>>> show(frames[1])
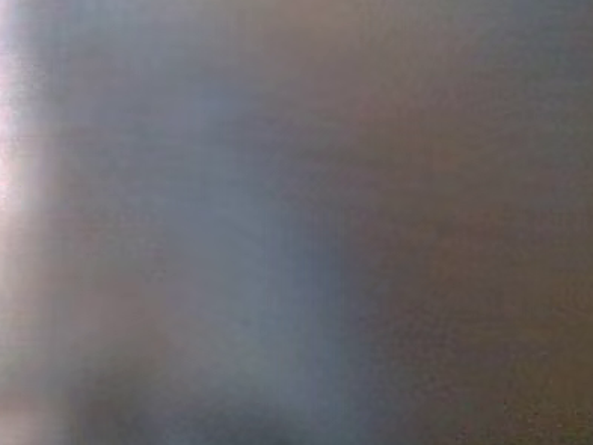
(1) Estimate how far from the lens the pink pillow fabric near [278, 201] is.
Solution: 8.3 cm or so.
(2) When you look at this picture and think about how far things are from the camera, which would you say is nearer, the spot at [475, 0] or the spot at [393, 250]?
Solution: the spot at [475, 0]
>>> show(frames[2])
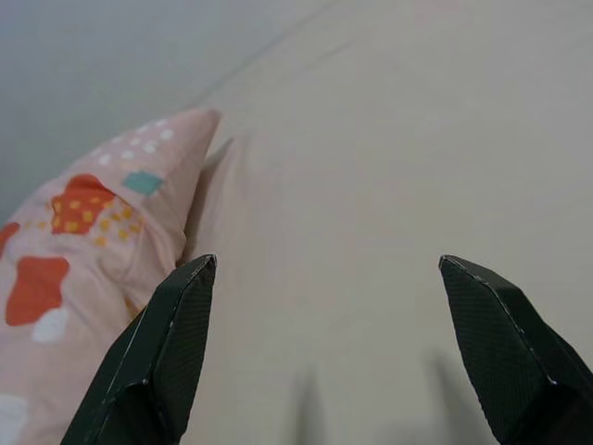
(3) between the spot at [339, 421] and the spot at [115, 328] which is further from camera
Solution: The spot at [115, 328] lies farther out.
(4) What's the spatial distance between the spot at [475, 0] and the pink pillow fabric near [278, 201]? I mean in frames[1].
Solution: Looks like 3.8 cm.
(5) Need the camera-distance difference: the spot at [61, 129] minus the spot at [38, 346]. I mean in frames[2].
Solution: Estimated 60.0 cm.
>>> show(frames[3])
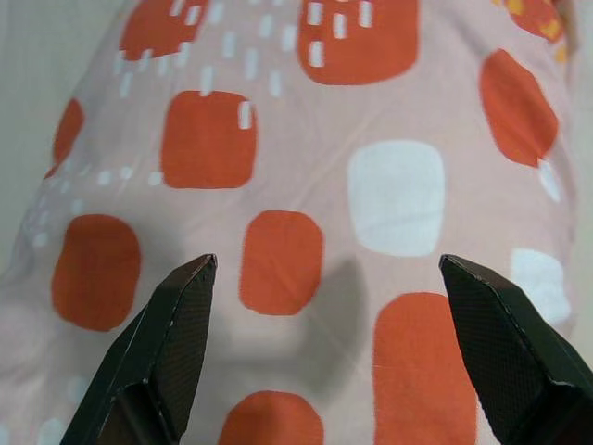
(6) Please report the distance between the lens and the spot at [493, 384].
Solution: The spot at [493, 384] sits about 8.2 cm away.
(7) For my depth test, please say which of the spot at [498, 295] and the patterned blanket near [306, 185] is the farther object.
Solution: The patterned blanket near [306, 185], I'd say.
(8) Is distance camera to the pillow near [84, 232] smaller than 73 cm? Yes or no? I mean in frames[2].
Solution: yes
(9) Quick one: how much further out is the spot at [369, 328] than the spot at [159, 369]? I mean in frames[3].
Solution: Depth difference is 8.4 cm.
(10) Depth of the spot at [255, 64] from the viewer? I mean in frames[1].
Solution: That's 6.0 cm.
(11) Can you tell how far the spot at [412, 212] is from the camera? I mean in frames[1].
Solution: Close to 7.9 cm.
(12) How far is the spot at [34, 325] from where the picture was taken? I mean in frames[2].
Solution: About 27.8 cm from the camera.
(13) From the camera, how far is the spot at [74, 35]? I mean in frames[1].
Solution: The camera is 6.6 cm from the spot at [74, 35].
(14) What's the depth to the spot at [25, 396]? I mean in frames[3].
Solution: Roughly 15.6 cm from the viewpoint.
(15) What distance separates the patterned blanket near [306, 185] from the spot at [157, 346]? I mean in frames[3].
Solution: The distance is about 11.3 cm.
